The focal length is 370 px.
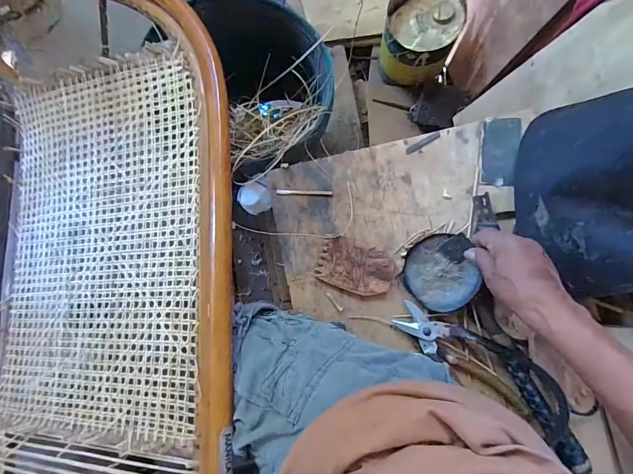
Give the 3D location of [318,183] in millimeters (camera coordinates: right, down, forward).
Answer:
(3, -78, 531)

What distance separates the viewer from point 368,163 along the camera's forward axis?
1.742 ft

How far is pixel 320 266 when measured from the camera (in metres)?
0.510

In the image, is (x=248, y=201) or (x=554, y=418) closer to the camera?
(x=554, y=418)

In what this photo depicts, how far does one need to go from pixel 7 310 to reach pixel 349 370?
54.5 cm

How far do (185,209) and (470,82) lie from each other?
2.431 ft

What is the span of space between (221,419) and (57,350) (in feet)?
0.928

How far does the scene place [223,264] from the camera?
439 mm

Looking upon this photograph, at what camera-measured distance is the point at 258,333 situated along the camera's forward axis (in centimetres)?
44.5

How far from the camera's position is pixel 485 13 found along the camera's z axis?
79.1cm

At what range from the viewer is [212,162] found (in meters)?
0.461

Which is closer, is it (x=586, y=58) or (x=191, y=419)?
(x=191, y=419)

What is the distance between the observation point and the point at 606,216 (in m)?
0.370

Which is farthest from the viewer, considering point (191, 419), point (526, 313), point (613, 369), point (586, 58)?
point (586, 58)

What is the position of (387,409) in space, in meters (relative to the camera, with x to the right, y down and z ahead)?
(0.062, 0.153, 0.322)

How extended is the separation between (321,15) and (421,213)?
718 millimetres

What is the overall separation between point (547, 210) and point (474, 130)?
164 millimetres

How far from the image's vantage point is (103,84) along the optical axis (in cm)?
52.5

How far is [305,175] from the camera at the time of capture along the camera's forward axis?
53.6cm

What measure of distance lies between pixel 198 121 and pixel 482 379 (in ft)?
1.628

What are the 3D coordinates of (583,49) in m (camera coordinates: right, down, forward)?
(0.353, -0.248, 0.483)

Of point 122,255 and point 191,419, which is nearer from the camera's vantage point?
point 191,419

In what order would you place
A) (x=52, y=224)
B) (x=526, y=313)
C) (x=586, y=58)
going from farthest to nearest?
(x=52, y=224), (x=586, y=58), (x=526, y=313)
